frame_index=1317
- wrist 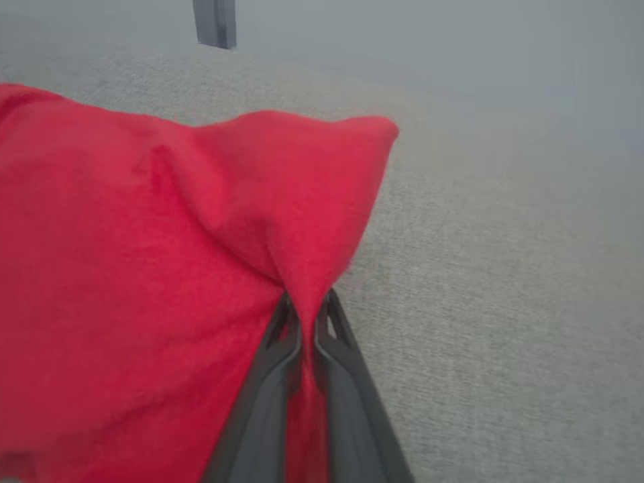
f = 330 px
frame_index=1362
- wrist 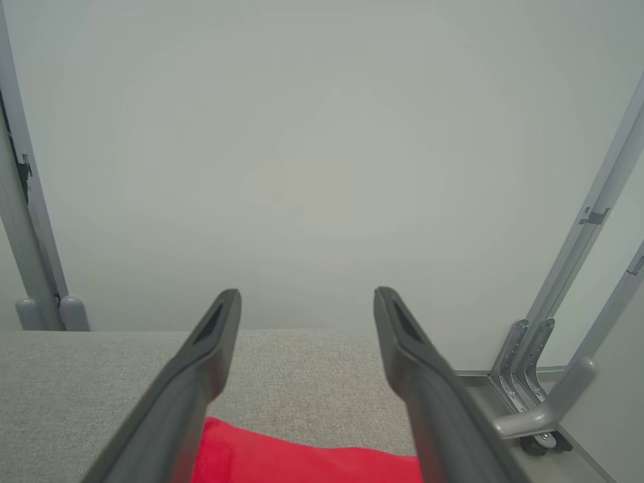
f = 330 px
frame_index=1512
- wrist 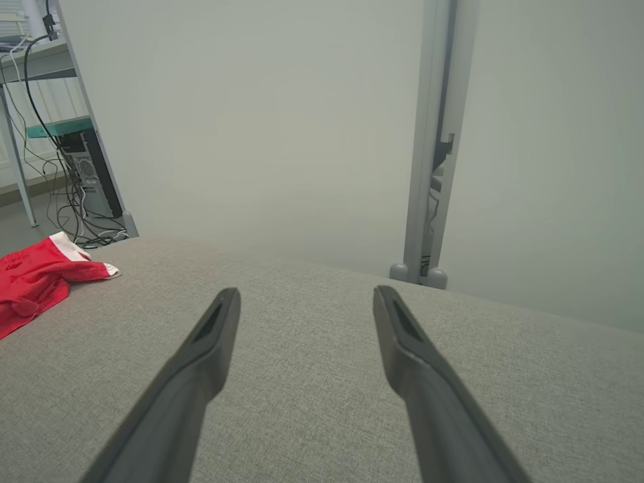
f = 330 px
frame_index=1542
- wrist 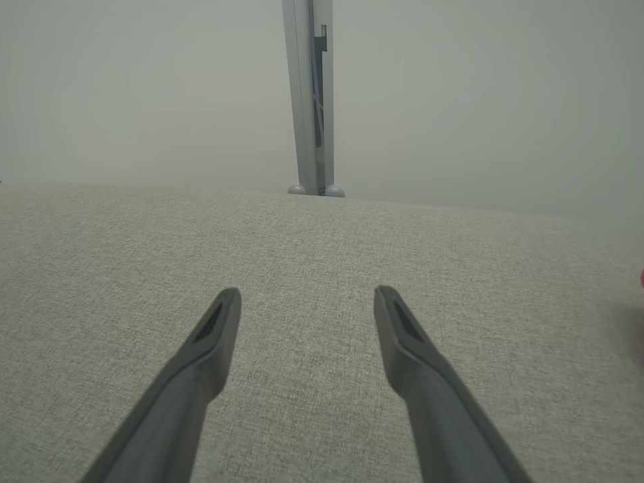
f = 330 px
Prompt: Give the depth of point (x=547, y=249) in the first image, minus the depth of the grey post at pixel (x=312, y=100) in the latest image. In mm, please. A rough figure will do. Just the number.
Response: -386

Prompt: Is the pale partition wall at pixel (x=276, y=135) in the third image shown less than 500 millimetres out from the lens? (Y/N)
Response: N.

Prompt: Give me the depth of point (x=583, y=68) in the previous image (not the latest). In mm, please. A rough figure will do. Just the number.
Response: 476

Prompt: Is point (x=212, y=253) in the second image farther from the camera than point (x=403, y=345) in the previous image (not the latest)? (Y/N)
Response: Y.

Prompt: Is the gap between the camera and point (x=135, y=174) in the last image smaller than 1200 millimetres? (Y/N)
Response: Y.

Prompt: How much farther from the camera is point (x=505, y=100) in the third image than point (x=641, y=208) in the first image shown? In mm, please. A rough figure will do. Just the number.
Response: 256

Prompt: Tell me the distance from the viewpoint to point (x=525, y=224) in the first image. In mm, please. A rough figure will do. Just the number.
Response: 228

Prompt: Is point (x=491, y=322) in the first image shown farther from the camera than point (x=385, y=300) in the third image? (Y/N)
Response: Y.

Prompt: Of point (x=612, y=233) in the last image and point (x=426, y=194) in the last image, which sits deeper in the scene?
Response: point (x=426, y=194) in the last image

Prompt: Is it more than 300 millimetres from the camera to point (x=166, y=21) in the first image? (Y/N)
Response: Y.

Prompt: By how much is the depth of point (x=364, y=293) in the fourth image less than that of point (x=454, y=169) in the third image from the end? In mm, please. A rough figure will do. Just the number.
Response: 378

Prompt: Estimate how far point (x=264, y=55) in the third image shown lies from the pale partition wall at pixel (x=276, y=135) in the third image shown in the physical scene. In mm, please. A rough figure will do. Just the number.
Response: 151

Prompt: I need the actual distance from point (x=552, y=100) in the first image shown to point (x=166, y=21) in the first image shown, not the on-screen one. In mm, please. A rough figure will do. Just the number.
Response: 665

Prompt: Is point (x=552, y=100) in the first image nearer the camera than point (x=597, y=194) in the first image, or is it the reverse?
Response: point (x=597, y=194) in the first image

